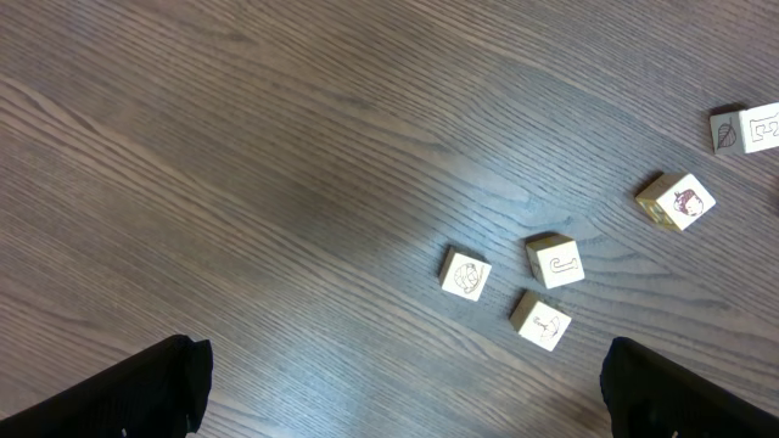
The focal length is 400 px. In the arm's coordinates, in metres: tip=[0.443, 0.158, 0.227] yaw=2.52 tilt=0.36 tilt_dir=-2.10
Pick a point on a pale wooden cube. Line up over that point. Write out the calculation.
Pale wooden cube: pixel (745, 129)
Spot straight below the gripper: (400, 234)
Error right in the image ≈ 0.239 m
Error up in the image ≈ 0.082 m
Image right, in the arm's axes = (cos(yaw), sin(yaw)) = (cos(2.52), sin(2.52)) = (-0.813, 0.582)
Image up, in the arm's axes = (-sin(yaw), cos(yaw)) = (-0.582, -0.813)
Move = error right × image right + error up × image up = 0.239 × (-0.813, 0.582) + 0.082 × (-0.582, -0.813) = (-0.242, 0.072) m
Goal = tip + move = (0.443, 0.158) + (-0.242, 0.072) = (0.201, 0.230) m
Distance to move = √((-0.242)² + 0.072²) = 0.252 m
Lined up before moving (within 0.02 m)? 0.252 ≥ 0.02, so no
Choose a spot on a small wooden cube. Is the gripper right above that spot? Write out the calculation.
Small wooden cube: pixel (539, 321)
Spot straight below the gripper: (400, 234)
Error right in the image ≈ 0.106 m
Error up in the image ≈ -0.061 m
Image right, in the arm's axes = (cos(yaw), sin(yaw)) = (cos(2.52), sin(2.52)) = (-0.813, 0.582)
Image up, in the arm's axes = (-sin(yaw), cos(yaw)) = (-0.582, -0.813)
Move = error right × image right + error up × image up = 0.106 × (-0.813, 0.582) + (-0.061) × (-0.582, -0.813) = (-0.051, 0.111) m
Goal = tip + move = (0.443, 0.158) + (-0.051, 0.111) = (0.392, 0.269) m
Distance to move = √((-0.051)² + 0.111²) = 0.122 m
Lined up (within 0.02 m)? 0.122 ≥ 0.02, so no
